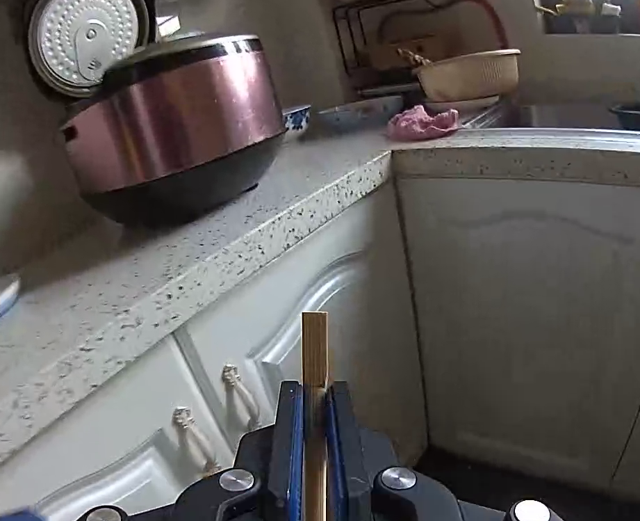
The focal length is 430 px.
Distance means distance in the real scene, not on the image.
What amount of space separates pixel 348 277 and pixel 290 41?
748 millimetres

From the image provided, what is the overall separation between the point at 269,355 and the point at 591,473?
29.41 inches

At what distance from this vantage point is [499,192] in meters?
0.589

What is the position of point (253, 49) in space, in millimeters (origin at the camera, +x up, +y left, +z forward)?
(257, 78, 471)

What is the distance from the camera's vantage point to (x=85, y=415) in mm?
307

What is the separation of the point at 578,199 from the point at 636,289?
16.7 centimetres

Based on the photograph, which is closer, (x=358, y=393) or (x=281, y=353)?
(x=281, y=353)

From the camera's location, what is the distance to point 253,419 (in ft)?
1.537

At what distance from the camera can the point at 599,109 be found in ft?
2.515

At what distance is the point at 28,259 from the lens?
2.084 ft

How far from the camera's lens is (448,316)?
0.756 m

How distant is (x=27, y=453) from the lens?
0.261 m

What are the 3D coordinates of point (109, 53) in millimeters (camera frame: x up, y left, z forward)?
(364, 357, 614)

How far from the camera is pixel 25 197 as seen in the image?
62.2 cm

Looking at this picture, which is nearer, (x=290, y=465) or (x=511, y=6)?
(x=290, y=465)

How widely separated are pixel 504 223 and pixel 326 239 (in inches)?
10.85

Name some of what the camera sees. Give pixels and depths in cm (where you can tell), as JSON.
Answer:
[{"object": "purple rice cooker", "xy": [176, 127], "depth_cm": 44.3}, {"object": "single wooden chopstick", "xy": [315, 489]}]

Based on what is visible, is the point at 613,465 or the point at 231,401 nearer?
the point at 231,401
